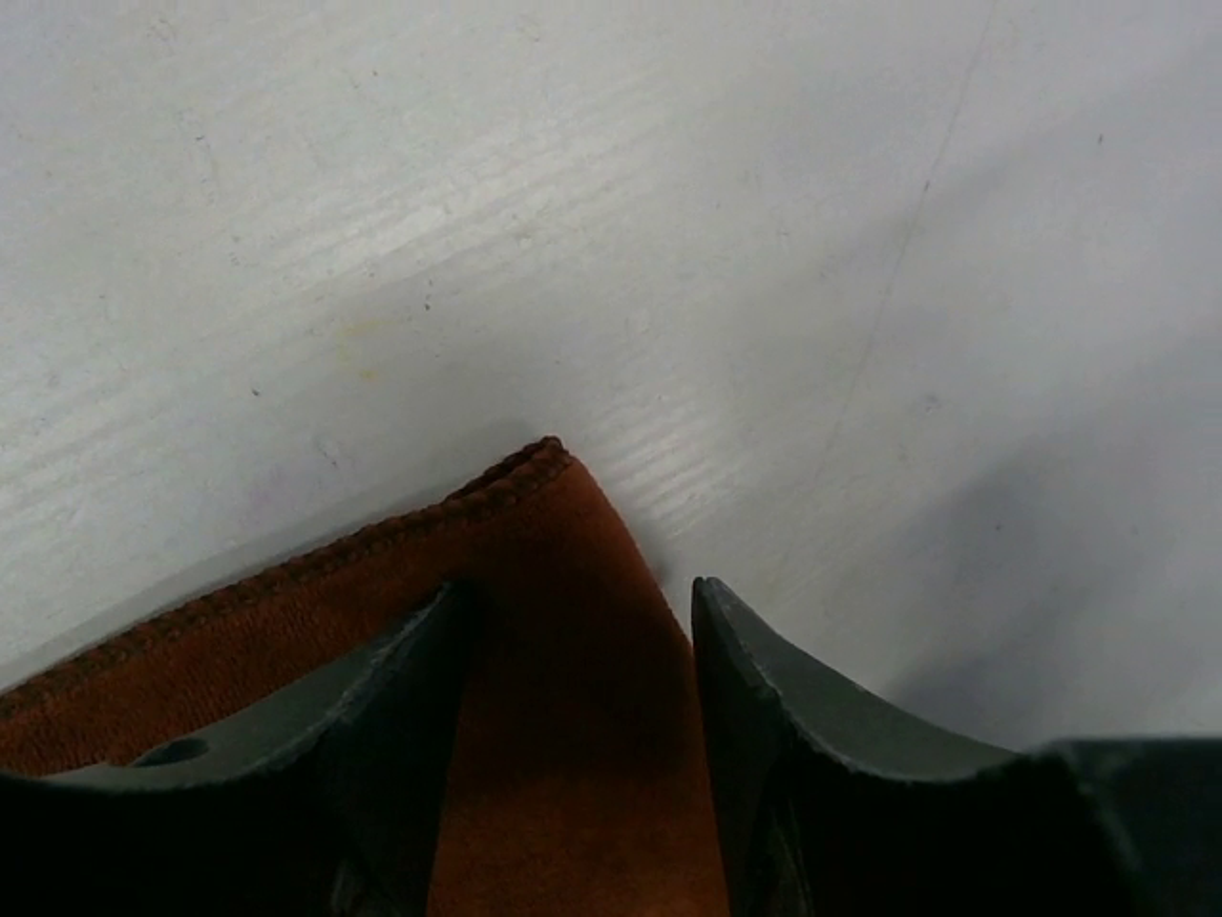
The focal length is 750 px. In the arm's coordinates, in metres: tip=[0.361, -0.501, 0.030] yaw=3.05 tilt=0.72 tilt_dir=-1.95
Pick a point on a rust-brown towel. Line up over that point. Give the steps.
Rust-brown towel: at (579, 810)
Where the gripper would land: (578, 581)
Offset right in the picture: about 0.001 m
Offset up in the picture: about -0.053 m
Picture right, in the arm's axes = (cos(yaw), sin(yaw)) = (cos(3.05), sin(3.05)) = (-0.996, 0.091)
Picture up, in the arm's axes = (-sin(yaw), cos(yaw)) = (-0.091, -0.996)
Move = offset right * picture right + offset up * picture up = 0.001 * (-0.996, 0.091) + (-0.053) * (-0.091, -0.996) = (0.004, 0.053) m
Goal = tip + move = (0.361, -0.501) + (0.004, 0.053) = (0.365, -0.448) m
Length of the move = sqrt(0.004^2 + 0.053^2) = 0.053 m
Lined up already (within 0.02 m)? 0.053 >= 0.02, so no
